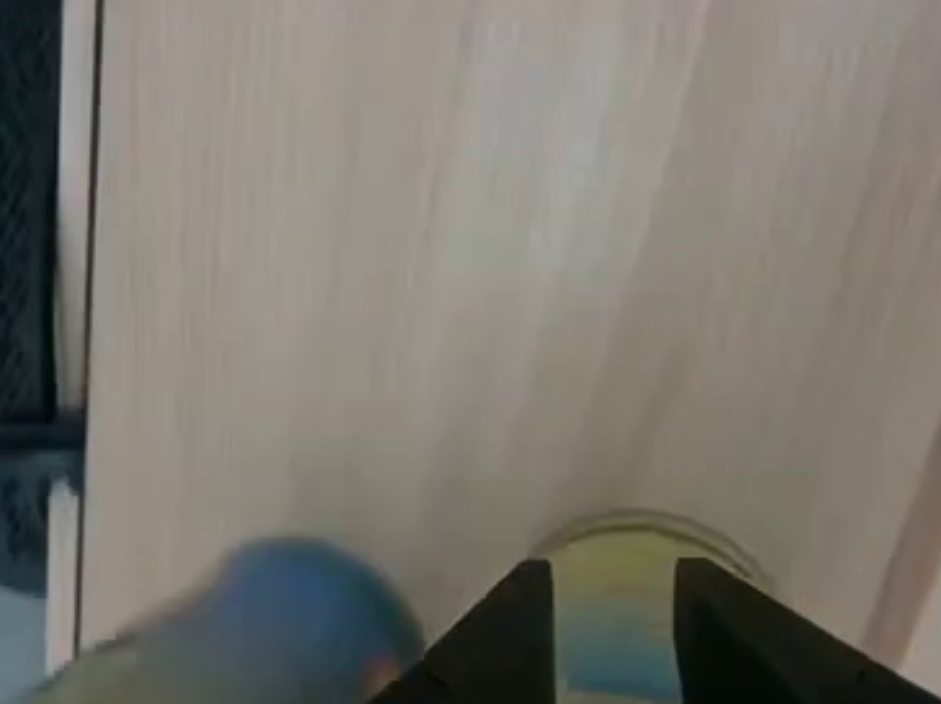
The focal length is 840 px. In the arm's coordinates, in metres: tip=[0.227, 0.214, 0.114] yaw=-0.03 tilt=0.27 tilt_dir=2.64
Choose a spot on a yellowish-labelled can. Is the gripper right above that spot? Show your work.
Yellowish-labelled can: at (620, 553)
Spot straight below the gripper: (669, 456)
Error right in the picture ≈ -0.008 m
Error up in the picture ≈ -0.019 m
Picture right, in the arm's axes = (cos(yaw), sin(yaw)) = (cos(-0.03), sin(-0.03)) = (1.000, -0.030)
Picture up, in the arm's axes = (-sin(yaw), cos(yaw)) = (0.030, 1.000)
Move = error right * picture right + error up * picture up = -0.008 * (1.000, -0.030) + (-0.019) * (0.030, 1.000) = (-0.009, -0.019) m
Goal = tip + move = (0.227, 0.214) + (-0.009, -0.019) = (0.218, 0.195) m
Length of the move = sqrt((-0.009)^2 + (-0.019)^2) = 0.021 m
Lined up (within 0.02 m)? 0.021 >= 0.02, so no
